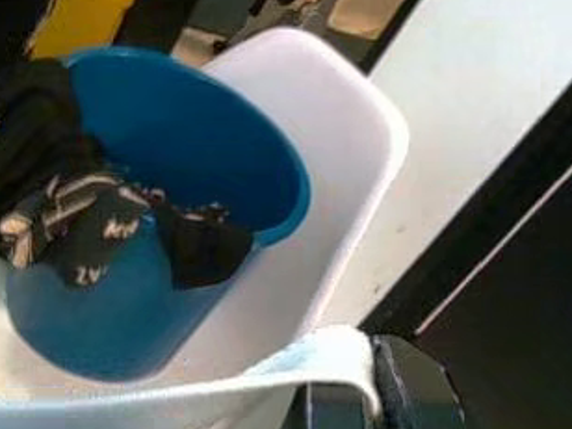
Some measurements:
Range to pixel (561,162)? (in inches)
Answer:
44.0 inches
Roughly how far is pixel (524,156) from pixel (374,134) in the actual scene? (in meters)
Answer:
0.359 meters
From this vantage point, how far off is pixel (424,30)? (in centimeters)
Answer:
115.0 centimeters
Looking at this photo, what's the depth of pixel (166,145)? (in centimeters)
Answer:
84.8 centimeters
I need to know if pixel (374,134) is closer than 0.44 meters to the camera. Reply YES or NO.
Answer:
NO
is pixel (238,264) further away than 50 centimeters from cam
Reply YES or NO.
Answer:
YES
